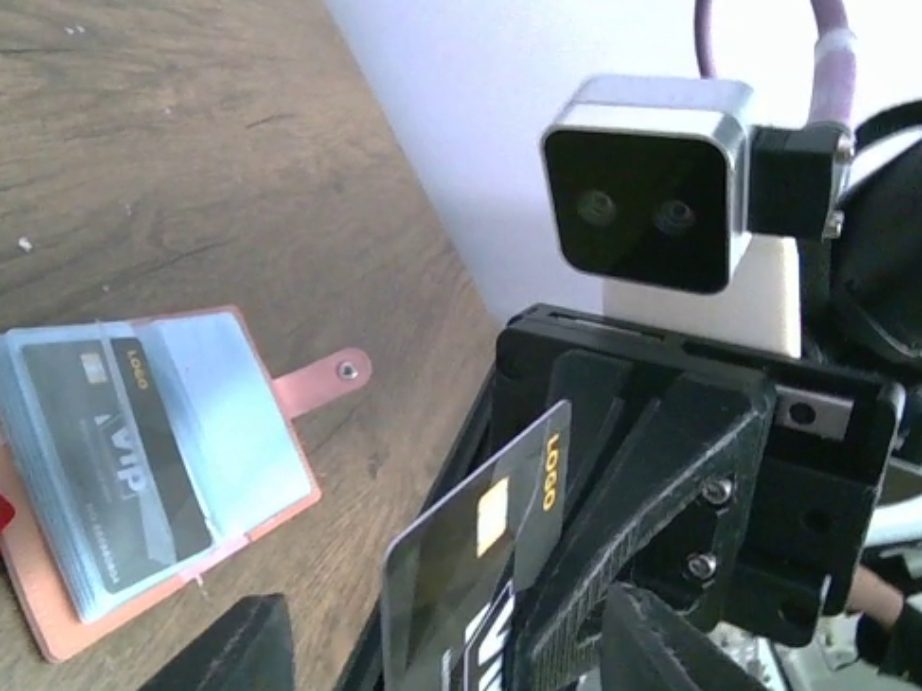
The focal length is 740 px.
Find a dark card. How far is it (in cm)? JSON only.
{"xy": [118, 449], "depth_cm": 25.7}
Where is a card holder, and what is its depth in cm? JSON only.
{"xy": [290, 396], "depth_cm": 37.3}
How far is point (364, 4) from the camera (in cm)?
67.5
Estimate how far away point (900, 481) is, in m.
0.27
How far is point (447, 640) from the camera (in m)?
0.11
